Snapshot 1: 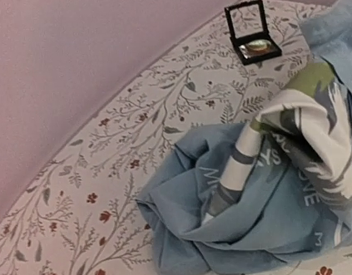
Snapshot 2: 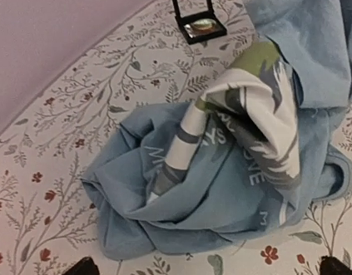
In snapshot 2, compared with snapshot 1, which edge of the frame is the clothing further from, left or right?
right

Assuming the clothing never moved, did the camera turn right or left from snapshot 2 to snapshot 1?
left

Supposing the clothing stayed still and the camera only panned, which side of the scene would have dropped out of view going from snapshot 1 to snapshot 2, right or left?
left

